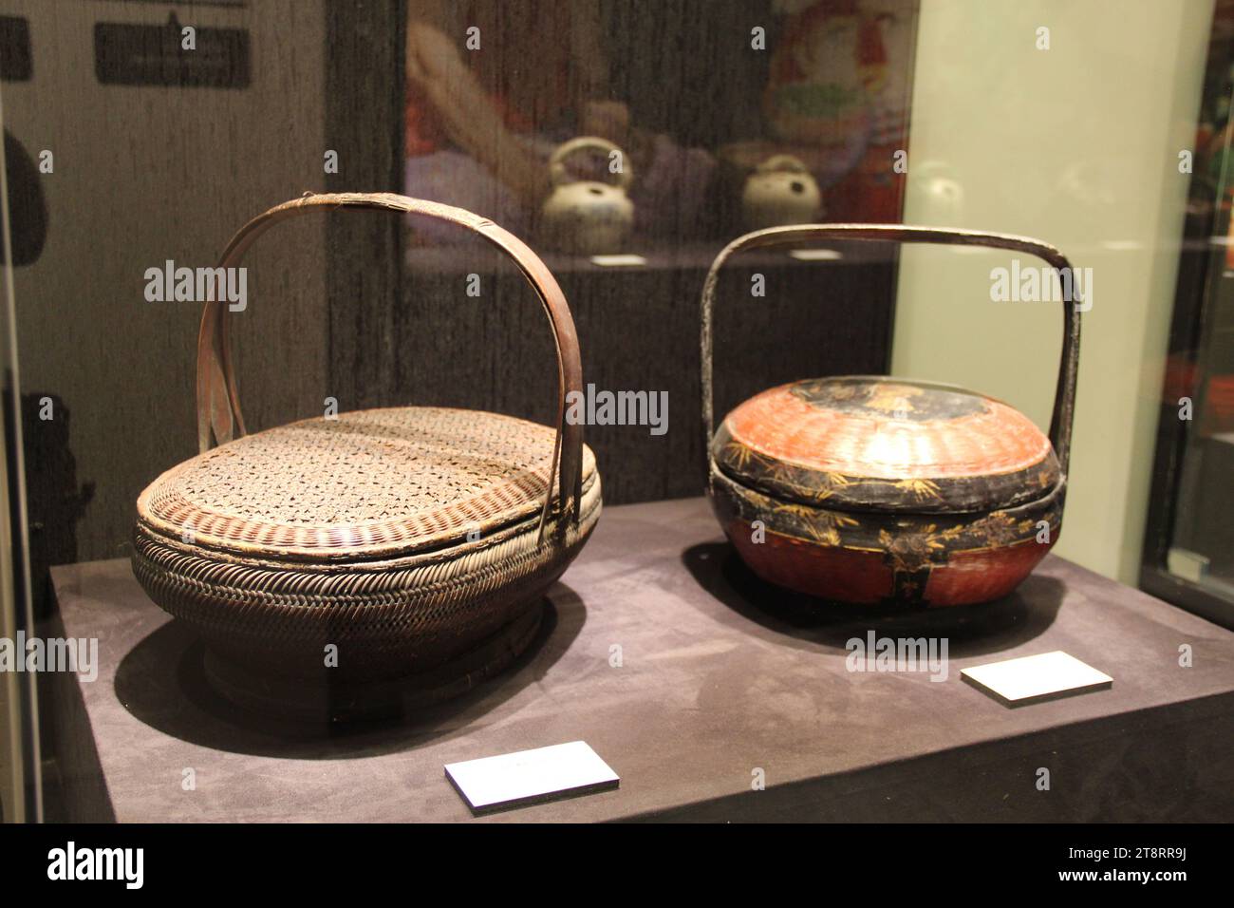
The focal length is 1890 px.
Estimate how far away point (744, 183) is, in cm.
163.2
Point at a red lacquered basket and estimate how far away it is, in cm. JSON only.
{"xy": [888, 464], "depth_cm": 132.1}
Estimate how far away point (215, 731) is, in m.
1.20
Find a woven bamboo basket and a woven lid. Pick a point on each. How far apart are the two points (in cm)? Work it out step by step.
Woven bamboo basket: at (369, 516), depth: about 116.2 cm
Woven lid: at (359, 484), depth: about 120.8 cm
Difference across the image: about 2.2 cm
Depth difference = 120.8 - 116.2 = 4.6 cm
Straight-line distance = sqrt(difference across the image^2 + depth difference^2) = sqrt(2.2^2 + 4.6^2) = 5.1 cm
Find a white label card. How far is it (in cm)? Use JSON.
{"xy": [531, 776], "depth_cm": 115.8}
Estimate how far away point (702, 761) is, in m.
1.19
